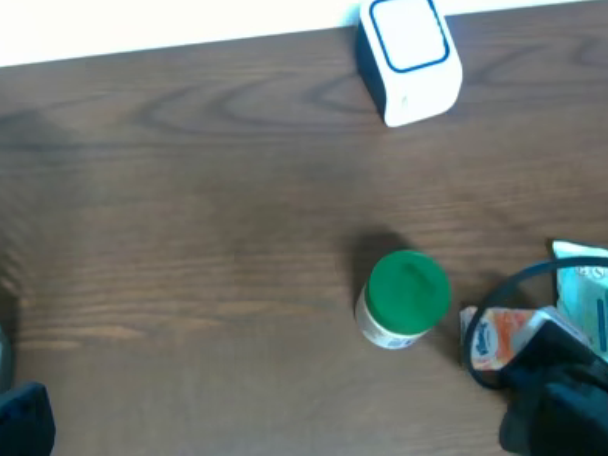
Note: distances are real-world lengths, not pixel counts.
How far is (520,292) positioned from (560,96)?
25.8 cm

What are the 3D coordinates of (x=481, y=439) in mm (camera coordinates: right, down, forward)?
(155, 186, 443)

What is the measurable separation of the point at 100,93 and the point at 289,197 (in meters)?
0.261

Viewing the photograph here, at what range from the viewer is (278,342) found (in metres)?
0.472

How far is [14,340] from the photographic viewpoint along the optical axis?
1.517 feet

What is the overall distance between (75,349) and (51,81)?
32.7 cm

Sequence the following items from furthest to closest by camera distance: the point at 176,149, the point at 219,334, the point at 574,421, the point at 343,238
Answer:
the point at 176,149 → the point at 343,238 → the point at 219,334 → the point at 574,421

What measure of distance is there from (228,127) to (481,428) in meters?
0.398

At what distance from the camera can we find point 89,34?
583mm

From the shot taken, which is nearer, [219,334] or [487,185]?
[219,334]

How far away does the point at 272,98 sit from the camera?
0.588 m

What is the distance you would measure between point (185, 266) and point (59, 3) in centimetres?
32.3

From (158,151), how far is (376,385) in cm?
33.5

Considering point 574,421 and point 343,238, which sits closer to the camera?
point 574,421

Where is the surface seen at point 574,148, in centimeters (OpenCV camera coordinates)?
(30.3, -9.0, 57.4)

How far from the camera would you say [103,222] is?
51.5 centimetres

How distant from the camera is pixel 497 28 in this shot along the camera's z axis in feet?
2.117

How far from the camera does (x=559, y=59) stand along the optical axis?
0.627 m

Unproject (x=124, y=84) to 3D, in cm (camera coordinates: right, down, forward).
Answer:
(-21.3, -17.0, 59.0)

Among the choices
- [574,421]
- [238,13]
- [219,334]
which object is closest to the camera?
[574,421]

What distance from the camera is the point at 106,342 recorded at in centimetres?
46.5

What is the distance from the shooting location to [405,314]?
0.406m

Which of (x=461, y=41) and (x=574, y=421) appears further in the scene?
(x=461, y=41)
